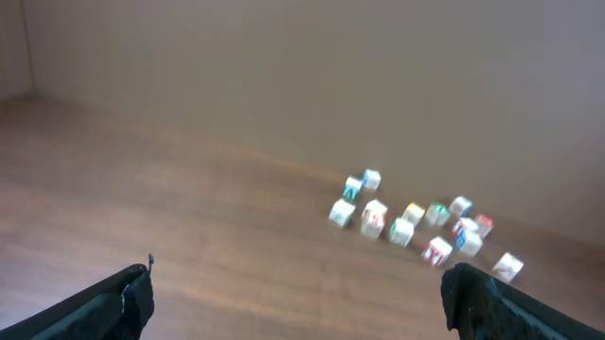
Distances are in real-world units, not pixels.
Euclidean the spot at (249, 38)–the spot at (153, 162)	11.1 inches
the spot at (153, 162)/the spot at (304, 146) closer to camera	the spot at (153, 162)
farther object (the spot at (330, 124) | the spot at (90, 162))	the spot at (330, 124)
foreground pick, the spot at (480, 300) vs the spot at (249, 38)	the spot at (480, 300)
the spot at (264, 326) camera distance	13.4 inches
